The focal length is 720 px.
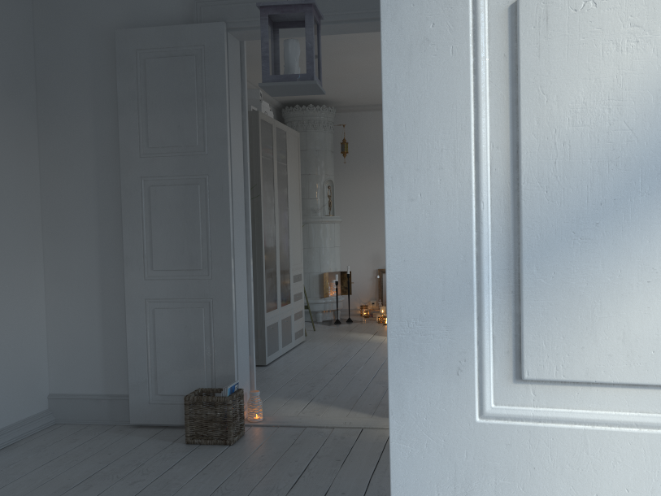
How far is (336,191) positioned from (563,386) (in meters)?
8.96

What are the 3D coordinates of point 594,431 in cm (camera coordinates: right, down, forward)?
(33, 23, 90)

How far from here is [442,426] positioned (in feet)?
3.17

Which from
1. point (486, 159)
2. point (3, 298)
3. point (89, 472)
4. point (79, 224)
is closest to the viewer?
point (486, 159)

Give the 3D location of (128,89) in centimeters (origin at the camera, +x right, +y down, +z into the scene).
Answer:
(-117, -92, 428)

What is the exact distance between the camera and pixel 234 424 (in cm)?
398

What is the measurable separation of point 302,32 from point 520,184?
2.05 meters

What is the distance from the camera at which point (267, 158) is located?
235 inches

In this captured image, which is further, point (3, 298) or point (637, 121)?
point (3, 298)

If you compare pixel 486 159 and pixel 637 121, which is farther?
pixel 486 159

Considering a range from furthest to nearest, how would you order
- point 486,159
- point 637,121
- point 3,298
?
point 3,298 → point 486,159 → point 637,121

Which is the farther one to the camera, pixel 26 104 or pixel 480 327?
pixel 26 104

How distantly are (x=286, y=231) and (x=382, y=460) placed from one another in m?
3.38

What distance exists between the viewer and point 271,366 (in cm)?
619

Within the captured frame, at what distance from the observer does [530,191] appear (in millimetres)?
916

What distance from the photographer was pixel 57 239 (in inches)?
177

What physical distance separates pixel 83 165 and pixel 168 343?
120 cm

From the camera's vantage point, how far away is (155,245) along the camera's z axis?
427 centimetres

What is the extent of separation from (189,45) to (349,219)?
575 centimetres

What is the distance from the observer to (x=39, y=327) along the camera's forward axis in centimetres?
445

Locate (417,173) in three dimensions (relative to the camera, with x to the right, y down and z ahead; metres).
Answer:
(0.12, -0.10, 0.97)

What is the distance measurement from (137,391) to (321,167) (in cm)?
532

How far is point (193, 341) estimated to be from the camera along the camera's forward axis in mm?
4243
